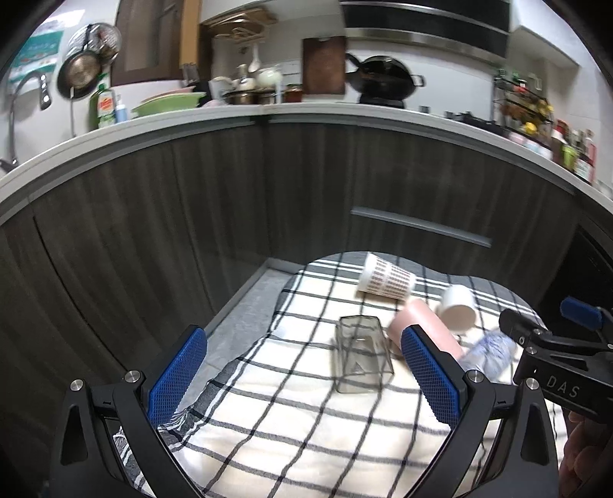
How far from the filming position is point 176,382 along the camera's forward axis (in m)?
0.073

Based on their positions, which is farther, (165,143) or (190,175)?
(190,175)

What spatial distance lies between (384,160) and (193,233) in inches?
26.73

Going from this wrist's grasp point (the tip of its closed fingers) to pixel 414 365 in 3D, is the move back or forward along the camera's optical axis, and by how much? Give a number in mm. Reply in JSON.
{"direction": "back", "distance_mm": 39}

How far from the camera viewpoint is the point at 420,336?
0.093 metres

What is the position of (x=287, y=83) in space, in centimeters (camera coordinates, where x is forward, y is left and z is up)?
(114.2, 9.7, 107.9)

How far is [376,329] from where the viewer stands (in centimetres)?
28.6

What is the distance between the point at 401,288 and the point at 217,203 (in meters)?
0.629

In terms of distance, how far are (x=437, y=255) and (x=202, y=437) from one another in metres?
0.939

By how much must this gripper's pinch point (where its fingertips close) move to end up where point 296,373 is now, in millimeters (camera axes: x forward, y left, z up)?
(158, 9, -115)

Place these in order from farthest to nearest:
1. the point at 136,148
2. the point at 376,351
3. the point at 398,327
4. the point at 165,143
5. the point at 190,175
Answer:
the point at 190,175
the point at 165,143
the point at 136,148
the point at 398,327
the point at 376,351

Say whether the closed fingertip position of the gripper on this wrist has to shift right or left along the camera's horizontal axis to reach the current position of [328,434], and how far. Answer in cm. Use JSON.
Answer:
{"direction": "right", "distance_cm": 2.9}

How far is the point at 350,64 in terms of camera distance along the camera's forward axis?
958 mm

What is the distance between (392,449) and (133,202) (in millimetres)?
662

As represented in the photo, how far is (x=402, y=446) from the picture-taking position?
7.59 inches

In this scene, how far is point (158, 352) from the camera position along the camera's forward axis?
59.3cm

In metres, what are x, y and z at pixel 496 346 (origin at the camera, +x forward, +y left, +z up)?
(0.222, -0.260, -0.116)

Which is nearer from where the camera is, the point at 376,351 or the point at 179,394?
the point at 179,394

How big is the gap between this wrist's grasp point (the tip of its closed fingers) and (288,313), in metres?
0.254

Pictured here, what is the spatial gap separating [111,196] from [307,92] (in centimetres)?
122.5

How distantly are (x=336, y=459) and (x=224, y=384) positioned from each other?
17.0 centimetres

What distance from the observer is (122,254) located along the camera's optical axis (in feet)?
1.440

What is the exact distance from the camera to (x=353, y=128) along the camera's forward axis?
2.346 feet

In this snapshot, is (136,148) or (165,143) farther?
(165,143)

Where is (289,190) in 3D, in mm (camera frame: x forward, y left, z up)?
(950, 58, 289)

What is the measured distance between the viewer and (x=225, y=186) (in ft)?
2.453

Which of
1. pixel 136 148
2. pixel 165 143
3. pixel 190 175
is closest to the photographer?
pixel 136 148
